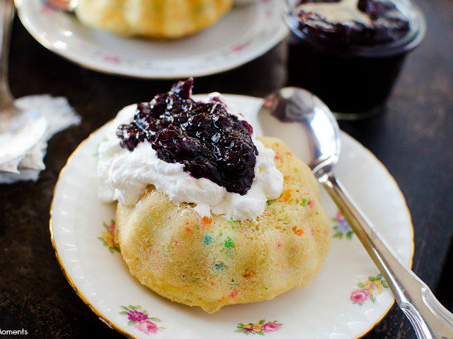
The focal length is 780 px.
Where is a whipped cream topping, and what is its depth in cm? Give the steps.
Pixel: (176, 180)
Edge pixels: (99, 162), (277, 196)
Size in pixels = √((277 - 99)² + (196 - 162)²) = 181 px
Real size ≈ 7.8 cm
Distance from the camera = focal length · real size / size in pixels = 780 · 7.8 / 181 = 33.6 cm
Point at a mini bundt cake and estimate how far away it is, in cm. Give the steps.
Pixel: (227, 243)
Edge pixels: (125, 260), (327, 227)
Size in pixels = √((327 - 125)² + (260 - 227)²) = 205 px
Real size ≈ 8.7 cm
Distance from the camera = focal length · real size / size in pixels = 780 · 8.7 / 205 = 33.1 cm
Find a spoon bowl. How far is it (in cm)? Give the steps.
Pixel: (304, 126)
Edge pixels: (272, 94), (337, 162)
Size in pixels = √((337 - 272)² + (162 - 94)²) = 94 px
Real size ≈ 5.0 cm
Distance from the camera = focal length · real size / size in pixels = 780 · 5.0 / 94 = 41.5 cm
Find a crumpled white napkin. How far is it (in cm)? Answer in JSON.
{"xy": [39, 152], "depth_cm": 41.0}
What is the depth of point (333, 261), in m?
0.36
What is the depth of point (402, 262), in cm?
33.6
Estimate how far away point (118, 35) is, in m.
0.50
